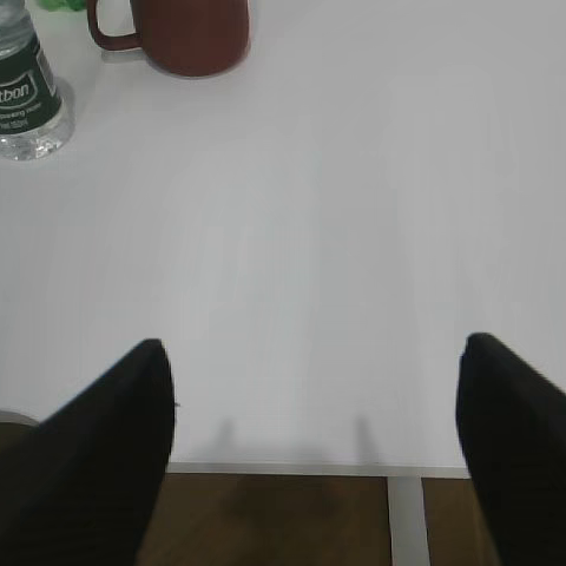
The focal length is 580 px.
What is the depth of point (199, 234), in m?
0.352
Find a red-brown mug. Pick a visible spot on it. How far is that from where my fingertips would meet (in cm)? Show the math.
Where the fingertips would meet: pixel (318, 382), depth ≈ 12.1 cm
Red-brown mug: pixel (182, 32), depth ≈ 40.7 cm
Forward = object depth - fingertip depth = 40.7 - 12.1 = 28.6 cm
Right of the fingertips ≈ -9.8 cm
Down from the fingertips ≈ -18.6 cm
Straight-line distance = √(forward² + right² + down²) = √(28.6² + (-9.8)² + (-18.6)²) = 35.5 cm
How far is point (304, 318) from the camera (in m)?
0.319
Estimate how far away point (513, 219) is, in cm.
36.1
